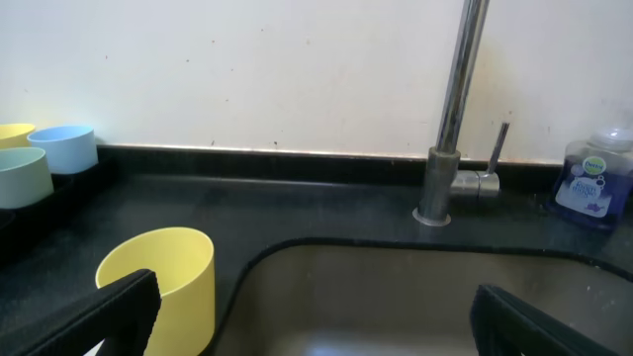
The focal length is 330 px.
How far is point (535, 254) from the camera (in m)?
0.38
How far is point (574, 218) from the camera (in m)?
0.43
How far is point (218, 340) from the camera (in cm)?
26.2
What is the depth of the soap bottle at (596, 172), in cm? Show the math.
Real span ≈ 12.6 cm
Opposite edges: (579, 222), (613, 127)
Span in the image = √((613 − 579)² + (222 − 127)²) = 101 px
Distance = focal length × real span / span in the image = 330 × 12.6 / 101 = 41.2 cm
